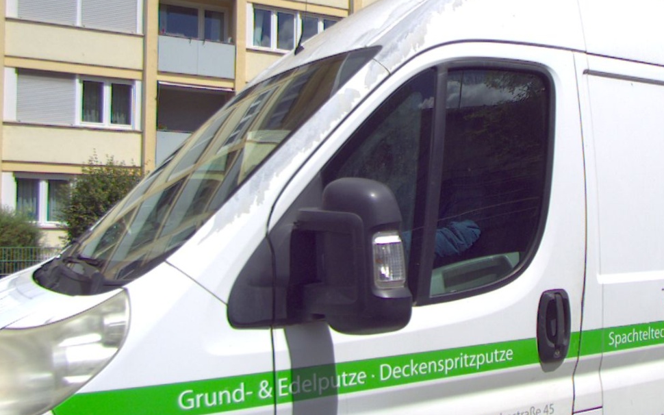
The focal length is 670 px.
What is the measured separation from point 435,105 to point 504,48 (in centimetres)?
40

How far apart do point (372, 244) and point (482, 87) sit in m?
0.82

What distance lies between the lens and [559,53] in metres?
2.44

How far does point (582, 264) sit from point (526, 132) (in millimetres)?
496

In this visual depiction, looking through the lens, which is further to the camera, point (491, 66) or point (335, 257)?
point (491, 66)

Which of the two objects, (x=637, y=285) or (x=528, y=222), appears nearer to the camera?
(x=528, y=222)

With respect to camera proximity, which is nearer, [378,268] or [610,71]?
[378,268]

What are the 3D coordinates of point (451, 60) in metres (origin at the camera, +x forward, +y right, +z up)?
(3.27, 0.60, 0.69)

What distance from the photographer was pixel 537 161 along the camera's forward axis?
217 centimetres

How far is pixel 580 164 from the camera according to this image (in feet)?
9.08

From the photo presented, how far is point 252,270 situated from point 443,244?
91cm

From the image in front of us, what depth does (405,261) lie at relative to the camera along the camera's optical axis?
2.12 metres

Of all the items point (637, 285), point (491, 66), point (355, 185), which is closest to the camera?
point (637, 285)

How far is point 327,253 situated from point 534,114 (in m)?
0.89

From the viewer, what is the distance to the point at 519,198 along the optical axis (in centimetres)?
213

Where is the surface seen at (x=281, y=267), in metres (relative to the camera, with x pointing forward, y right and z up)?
(2.60, -0.18, -0.22)

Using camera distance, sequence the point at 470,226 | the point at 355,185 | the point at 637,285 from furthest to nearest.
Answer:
1. the point at 355,185
2. the point at 637,285
3. the point at 470,226

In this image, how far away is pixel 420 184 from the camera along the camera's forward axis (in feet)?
13.2

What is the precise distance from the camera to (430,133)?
4.17 metres

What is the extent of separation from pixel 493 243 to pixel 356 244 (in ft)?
1.72

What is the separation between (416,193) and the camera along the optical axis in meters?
4.02

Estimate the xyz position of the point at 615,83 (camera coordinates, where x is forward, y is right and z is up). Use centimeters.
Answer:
(233, 102, 43)

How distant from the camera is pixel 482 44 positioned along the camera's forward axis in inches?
126
